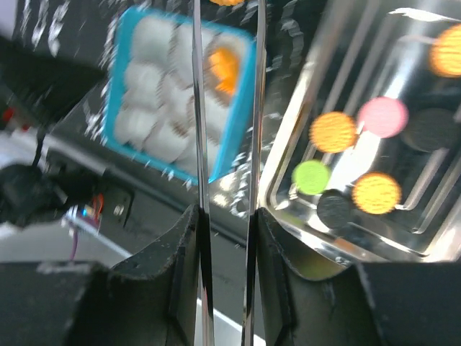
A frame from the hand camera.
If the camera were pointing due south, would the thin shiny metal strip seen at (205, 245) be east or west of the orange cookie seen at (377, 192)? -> East.
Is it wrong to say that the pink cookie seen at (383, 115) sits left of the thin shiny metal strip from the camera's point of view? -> Yes.
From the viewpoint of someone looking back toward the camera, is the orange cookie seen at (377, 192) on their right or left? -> Left.
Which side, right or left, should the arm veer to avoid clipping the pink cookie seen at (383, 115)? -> Left.
